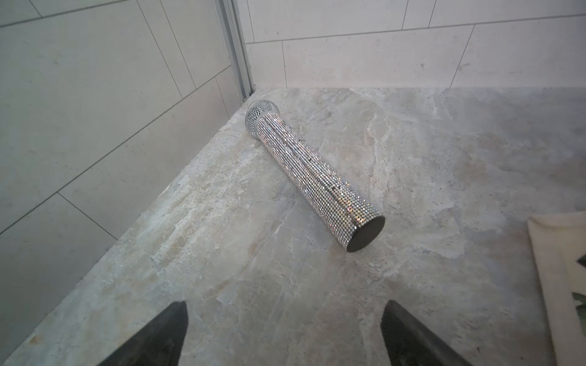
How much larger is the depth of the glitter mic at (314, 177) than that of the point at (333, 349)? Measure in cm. 5.8 cm
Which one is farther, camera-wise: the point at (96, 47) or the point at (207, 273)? the point at (96, 47)
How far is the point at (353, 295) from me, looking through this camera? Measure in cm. 14.6 cm
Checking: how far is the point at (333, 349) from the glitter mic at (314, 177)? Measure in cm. 11.9 cm
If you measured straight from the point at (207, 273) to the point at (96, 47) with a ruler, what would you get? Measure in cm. 25.8 cm
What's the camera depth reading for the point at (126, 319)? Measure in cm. 15.7 cm
